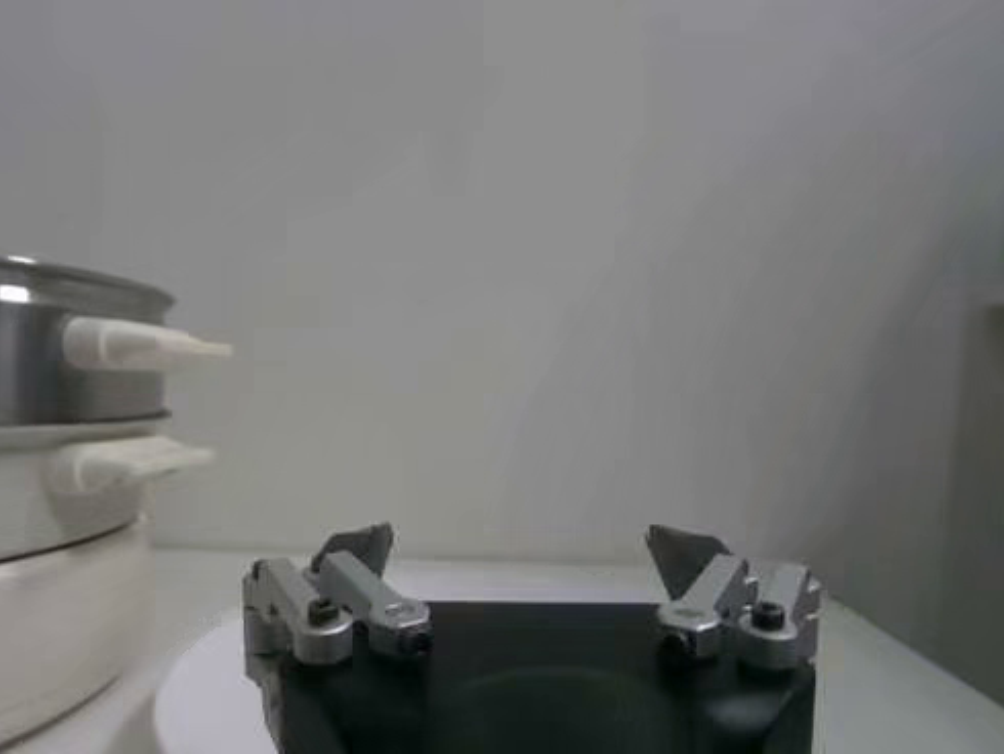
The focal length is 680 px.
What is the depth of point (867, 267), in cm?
69.4
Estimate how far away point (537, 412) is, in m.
0.68
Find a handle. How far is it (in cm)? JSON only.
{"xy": [89, 468], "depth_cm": 30.7}
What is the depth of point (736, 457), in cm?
69.5
